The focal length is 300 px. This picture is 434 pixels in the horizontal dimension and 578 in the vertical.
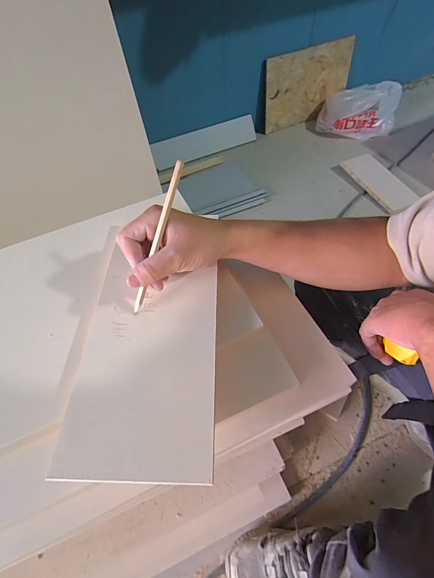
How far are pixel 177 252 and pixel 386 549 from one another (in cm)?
29.4

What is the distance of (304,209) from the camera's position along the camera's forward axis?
114.8 centimetres

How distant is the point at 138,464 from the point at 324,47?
1641 mm

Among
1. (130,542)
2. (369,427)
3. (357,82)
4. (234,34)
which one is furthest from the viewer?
(357,82)

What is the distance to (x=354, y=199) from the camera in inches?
44.65

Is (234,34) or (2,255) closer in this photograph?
(2,255)

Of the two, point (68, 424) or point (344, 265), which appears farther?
point (344, 265)

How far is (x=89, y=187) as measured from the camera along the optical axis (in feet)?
3.31

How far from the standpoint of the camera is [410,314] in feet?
0.94

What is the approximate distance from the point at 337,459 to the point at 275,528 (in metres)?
0.19

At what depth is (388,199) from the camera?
111.2 centimetres

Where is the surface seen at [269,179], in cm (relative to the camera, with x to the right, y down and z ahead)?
(21.5, -45.1, 120.7)

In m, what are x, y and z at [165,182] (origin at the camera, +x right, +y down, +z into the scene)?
(-0.215, -0.449, 1.227)

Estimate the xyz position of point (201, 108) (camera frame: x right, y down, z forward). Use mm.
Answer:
(-70, -816, 1302)

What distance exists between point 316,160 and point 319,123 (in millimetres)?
243

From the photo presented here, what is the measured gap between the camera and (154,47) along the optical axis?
0.98 m

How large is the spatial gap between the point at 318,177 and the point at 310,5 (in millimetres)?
608

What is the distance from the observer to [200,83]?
1.19 meters

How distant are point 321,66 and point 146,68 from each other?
79.1 centimetres

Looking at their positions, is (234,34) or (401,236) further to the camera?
(234,34)

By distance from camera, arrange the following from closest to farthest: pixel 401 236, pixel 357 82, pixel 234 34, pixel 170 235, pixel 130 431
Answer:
pixel 130 431, pixel 170 235, pixel 401 236, pixel 234 34, pixel 357 82

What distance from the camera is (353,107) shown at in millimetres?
1302

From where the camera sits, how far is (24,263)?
38.9 centimetres
